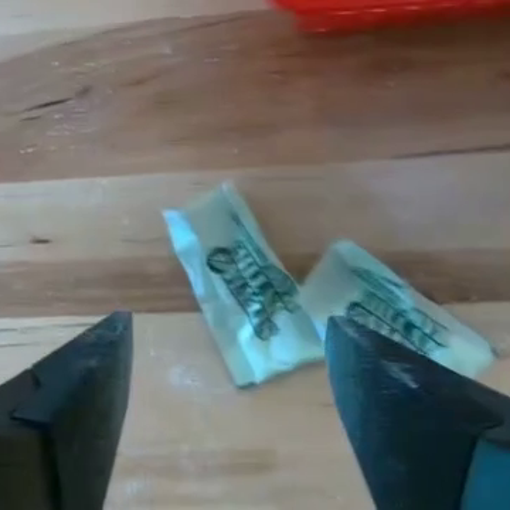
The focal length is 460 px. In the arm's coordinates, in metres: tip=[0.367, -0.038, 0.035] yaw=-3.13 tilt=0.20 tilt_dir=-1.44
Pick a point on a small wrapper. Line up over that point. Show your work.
Small wrapper: at (242, 284)
Where the gripper would land: (230, 303)
Offset right in the image ≈ 0.003 m
Offset up in the image ≈ 0.006 m
Image right, in the arm's axes = (cos(yaw), sin(yaw)) = (cos(-3.13), sin(-3.13)) = (-1.000, -0.012)
Image up, in the arm's axes = (-sin(yaw), cos(yaw)) = (0.012, -1.000)
Move = offset right × image right + offset up × image up = 0.003 × (-1.000, -0.012) + 0.006 × (0.012, -1.000) = (-0.003, -0.006) m
New position = tip + move = (0.367, -0.038) + (-0.003, -0.006) = (0.364, -0.044) m
Length of the move = √((-0.003)² + (-0.006)²) = 0.007 m
Lined up to begin with (within 0.02 m)? 0.007 < 0.02, so yes
